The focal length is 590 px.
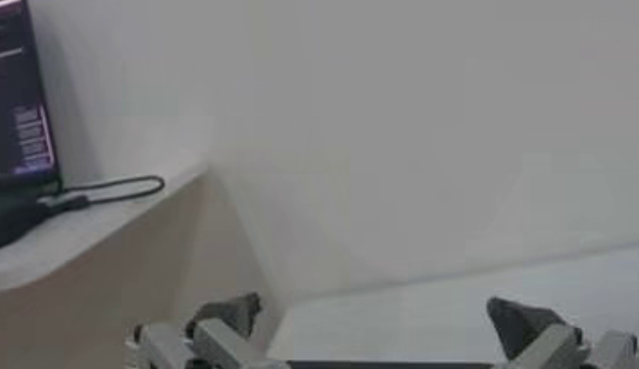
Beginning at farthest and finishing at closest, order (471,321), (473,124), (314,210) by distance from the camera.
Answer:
1. (314,210)
2. (473,124)
3. (471,321)

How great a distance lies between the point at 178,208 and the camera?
2.564 feet

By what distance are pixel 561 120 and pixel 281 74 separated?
0.329m

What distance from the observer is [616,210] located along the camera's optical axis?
0.658 m

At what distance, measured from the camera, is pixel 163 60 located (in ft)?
2.414

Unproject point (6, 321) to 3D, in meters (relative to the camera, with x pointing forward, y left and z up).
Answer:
(0.886, 0.454, -0.198)

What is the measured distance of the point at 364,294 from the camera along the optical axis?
2.401 ft

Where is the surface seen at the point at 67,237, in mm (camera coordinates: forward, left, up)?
(498, 207, -43)

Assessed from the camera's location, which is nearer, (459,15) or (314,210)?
(459,15)

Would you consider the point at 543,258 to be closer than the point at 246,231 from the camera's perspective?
Yes

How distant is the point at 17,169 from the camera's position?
0.753 meters

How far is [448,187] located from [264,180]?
228 mm

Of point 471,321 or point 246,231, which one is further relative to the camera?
point 246,231

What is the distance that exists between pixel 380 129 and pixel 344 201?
100 mm

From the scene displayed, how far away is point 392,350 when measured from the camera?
597mm

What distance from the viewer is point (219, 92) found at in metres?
0.730

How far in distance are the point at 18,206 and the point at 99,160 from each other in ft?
0.836

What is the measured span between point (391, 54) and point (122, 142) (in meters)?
0.365

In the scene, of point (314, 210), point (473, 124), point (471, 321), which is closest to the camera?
point (471, 321)

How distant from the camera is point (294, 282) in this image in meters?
0.769

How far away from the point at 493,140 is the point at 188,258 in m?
0.421

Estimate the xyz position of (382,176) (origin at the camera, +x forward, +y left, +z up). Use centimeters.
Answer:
(71.0, -7.7, 1.0)

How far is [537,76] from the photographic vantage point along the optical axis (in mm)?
643
